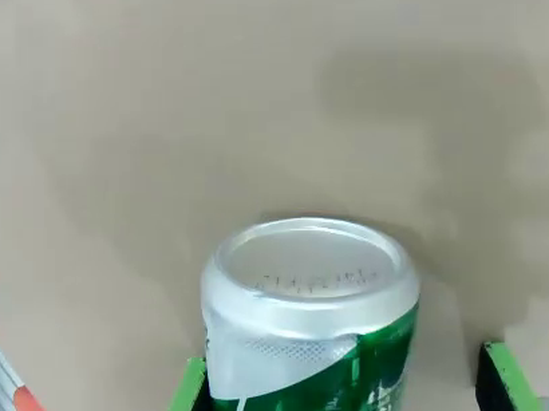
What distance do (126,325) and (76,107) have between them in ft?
0.264

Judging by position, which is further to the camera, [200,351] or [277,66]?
[200,351]

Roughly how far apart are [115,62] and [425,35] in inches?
3.51

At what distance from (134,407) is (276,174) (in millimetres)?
124

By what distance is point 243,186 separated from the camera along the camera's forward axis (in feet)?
0.458

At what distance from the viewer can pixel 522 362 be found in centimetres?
13.4

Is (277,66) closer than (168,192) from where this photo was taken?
Yes

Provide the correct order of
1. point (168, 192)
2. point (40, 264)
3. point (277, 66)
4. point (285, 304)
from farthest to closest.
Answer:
point (40, 264) → point (168, 192) → point (277, 66) → point (285, 304)

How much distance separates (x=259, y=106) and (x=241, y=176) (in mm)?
21

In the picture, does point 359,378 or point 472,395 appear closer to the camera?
point 359,378

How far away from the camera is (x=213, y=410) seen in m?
0.122

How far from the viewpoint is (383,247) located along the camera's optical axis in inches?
4.58

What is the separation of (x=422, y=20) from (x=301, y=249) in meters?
0.064

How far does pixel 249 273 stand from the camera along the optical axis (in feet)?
0.345

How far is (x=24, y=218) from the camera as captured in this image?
0.169 meters

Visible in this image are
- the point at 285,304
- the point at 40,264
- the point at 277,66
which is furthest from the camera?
the point at 40,264

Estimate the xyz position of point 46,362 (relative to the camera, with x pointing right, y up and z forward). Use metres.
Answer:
(-0.104, -0.070, 0.195)

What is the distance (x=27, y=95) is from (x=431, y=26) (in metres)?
0.131

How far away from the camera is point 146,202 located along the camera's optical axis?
5.93 inches

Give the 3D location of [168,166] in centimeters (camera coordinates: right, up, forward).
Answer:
(-3.2, 1.2, 14.4)

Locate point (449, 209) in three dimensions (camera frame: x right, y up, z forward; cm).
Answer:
(4.7, -0.1, 12.5)

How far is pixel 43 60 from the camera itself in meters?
0.144

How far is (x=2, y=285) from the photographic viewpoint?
7.35 inches
